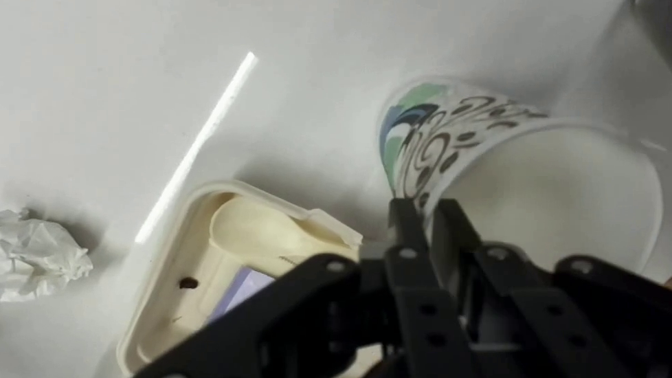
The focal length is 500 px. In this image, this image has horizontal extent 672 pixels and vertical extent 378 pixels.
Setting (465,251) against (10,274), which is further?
(10,274)

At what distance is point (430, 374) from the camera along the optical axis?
3.12 inches

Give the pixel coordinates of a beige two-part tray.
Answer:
(162, 339)

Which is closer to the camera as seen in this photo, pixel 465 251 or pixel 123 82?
pixel 465 251

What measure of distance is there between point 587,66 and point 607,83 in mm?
16

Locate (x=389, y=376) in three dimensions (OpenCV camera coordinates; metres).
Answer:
(0.009, 0.033, 0.089)

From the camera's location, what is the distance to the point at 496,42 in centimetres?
25.2

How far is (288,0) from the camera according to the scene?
23.2cm

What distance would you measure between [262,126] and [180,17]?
0.065 meters

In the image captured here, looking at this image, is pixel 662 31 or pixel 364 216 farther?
pixel 364 216

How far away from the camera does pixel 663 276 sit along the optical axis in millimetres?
341

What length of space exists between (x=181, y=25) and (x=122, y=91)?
4.4cm

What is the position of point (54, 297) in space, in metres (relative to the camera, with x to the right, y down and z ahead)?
(-0.167, 0.064, 0.299)

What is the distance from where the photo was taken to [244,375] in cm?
8.8

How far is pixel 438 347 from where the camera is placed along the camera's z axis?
0.287 feet

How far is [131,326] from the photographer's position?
0.895 ft

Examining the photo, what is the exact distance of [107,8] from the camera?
0.226 metres

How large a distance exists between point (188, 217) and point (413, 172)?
0.405ft
